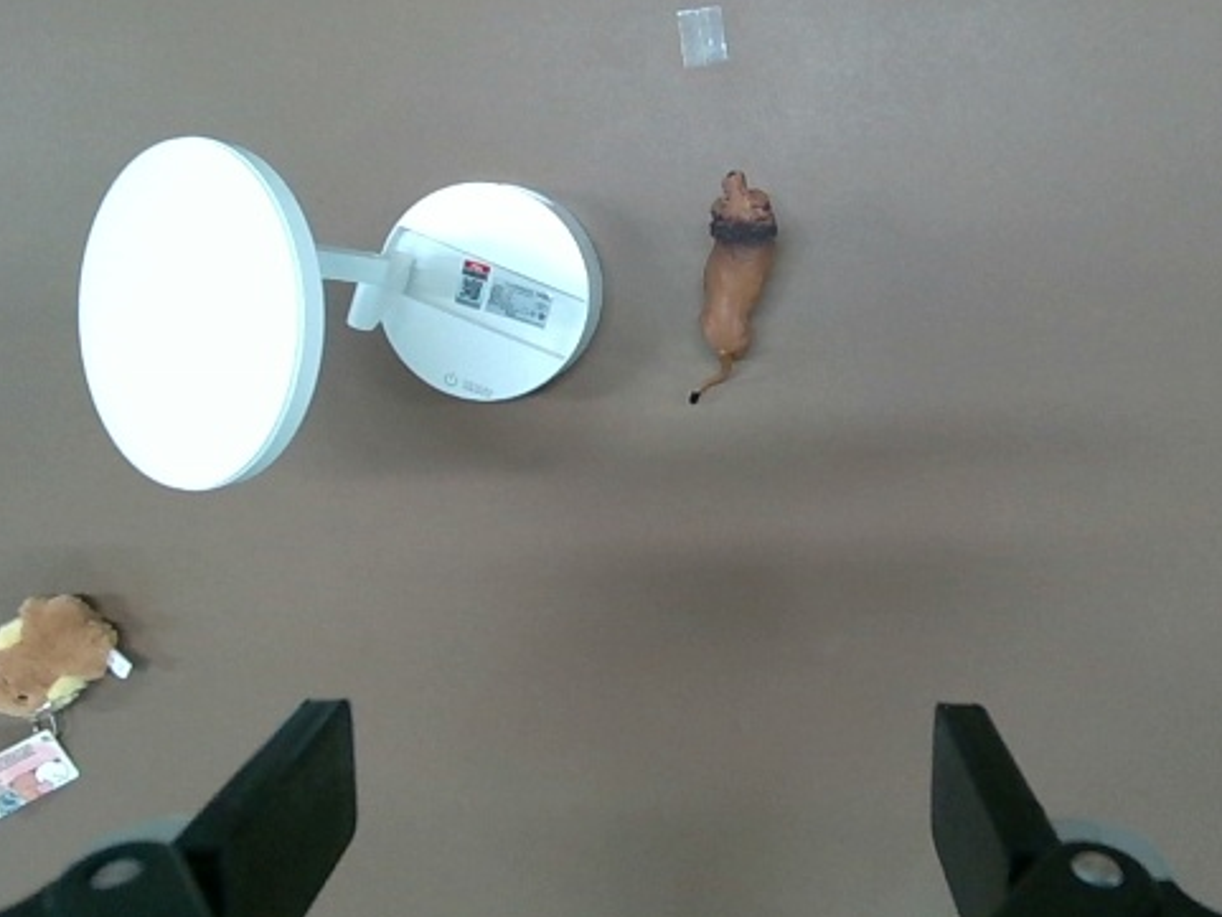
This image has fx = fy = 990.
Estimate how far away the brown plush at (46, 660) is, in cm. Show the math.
Real size ≈ 5.6 cm
Edges: (12, 623), (77, 695)
Size in the image = √((77 - 12)² + (695 - 623)²) = 97 px
Depth = focal length × real size / size in the image = 990 × 5.6 / 97 = 57.2 cm
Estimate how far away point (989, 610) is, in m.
0.56
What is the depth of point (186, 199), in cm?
32.0
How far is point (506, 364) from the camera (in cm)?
52.8
